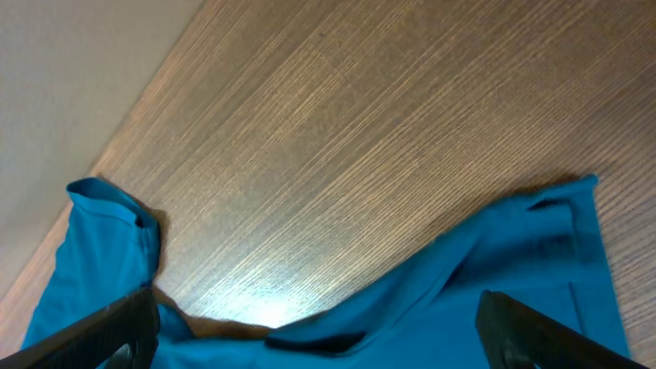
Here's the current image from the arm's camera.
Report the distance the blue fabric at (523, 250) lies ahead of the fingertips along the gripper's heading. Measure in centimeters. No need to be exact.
10
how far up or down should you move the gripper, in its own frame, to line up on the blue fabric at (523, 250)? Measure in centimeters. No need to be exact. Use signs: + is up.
-6
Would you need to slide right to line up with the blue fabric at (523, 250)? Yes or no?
yes
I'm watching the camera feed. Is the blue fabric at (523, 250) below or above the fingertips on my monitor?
above
